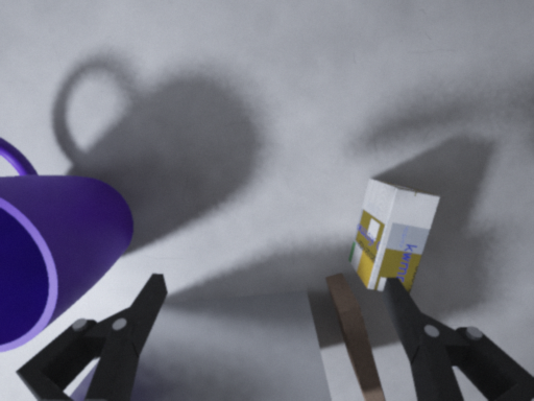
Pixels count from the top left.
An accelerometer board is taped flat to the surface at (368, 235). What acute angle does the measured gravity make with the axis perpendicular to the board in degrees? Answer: 90
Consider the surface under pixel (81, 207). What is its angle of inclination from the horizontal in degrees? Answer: 87
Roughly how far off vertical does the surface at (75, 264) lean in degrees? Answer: 1
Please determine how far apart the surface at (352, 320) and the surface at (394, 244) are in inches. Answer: 2.3
